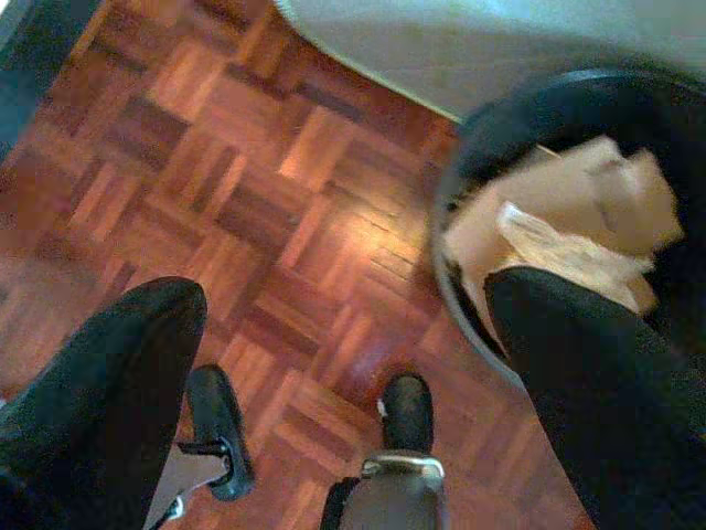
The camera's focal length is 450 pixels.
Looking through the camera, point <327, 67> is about 27.6 inches away.
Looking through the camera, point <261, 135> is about 27.8 inches away.
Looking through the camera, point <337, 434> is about 25.9 inches away.
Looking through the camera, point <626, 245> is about 19.5 inches away.
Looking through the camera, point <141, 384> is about 2.8 inches away.
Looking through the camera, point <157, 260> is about 27.9 inches away.
